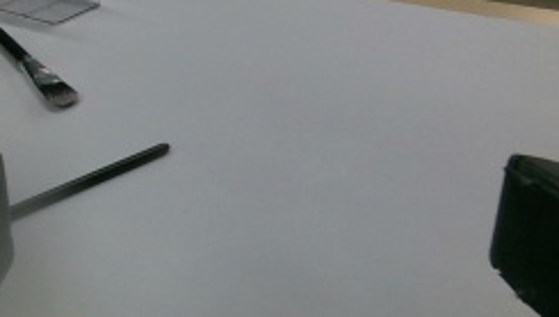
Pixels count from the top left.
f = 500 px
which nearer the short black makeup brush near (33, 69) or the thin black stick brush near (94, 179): thin black stick brush
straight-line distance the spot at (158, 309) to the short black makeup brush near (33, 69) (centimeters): 21.1
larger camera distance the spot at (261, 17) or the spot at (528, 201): spot at (261, 17)
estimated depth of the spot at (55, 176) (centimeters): 24.1
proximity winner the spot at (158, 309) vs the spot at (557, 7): spot at (158, 309)
